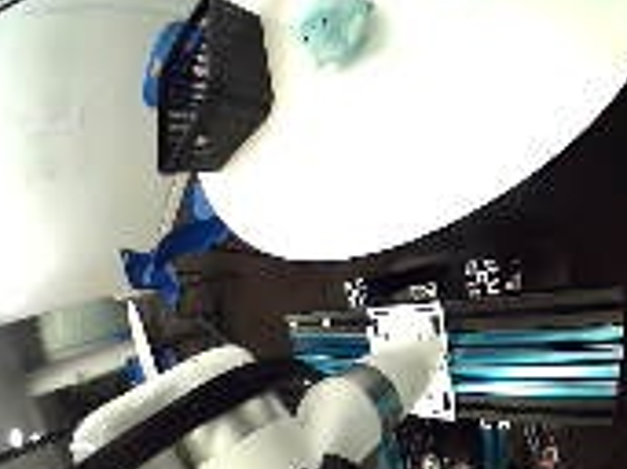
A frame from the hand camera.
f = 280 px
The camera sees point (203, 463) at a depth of 0.161 m.
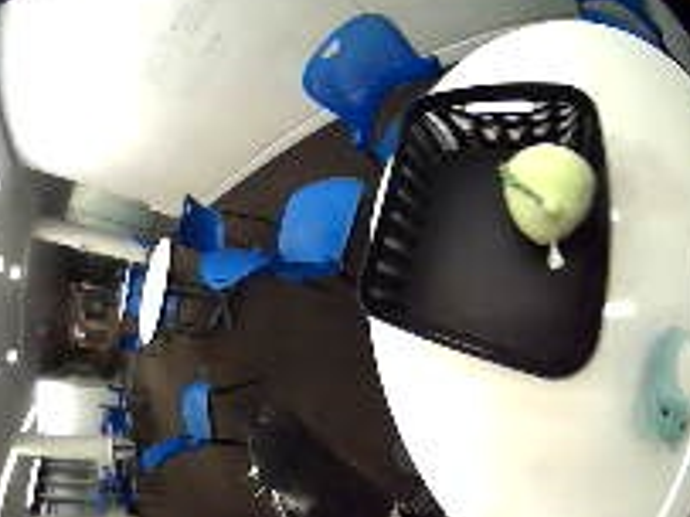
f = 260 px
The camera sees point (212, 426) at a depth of 1.205 m.
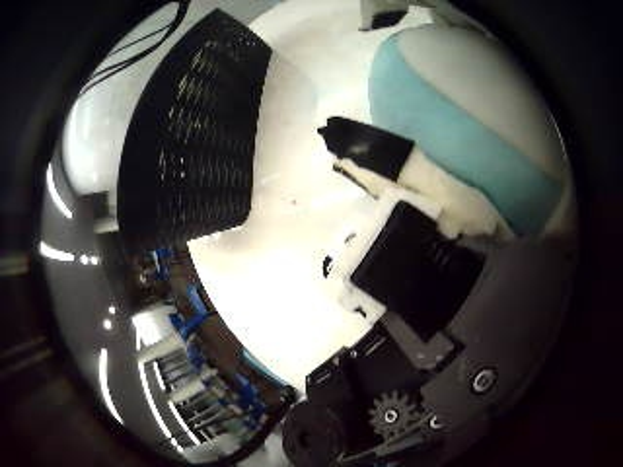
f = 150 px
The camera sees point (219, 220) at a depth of 0.133 m.
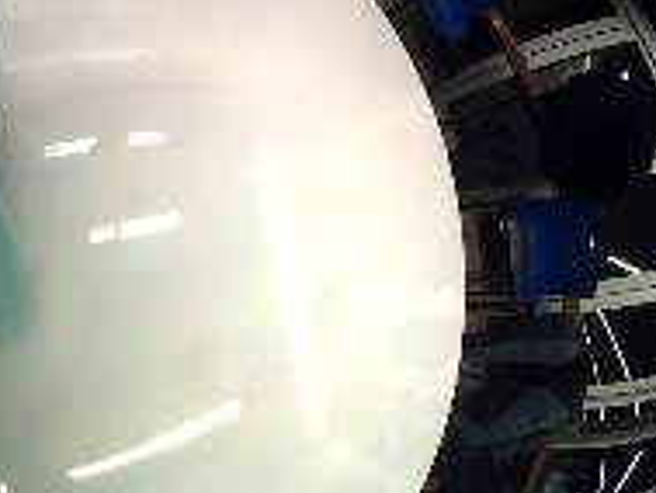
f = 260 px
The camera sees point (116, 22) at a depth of 0.060 m.
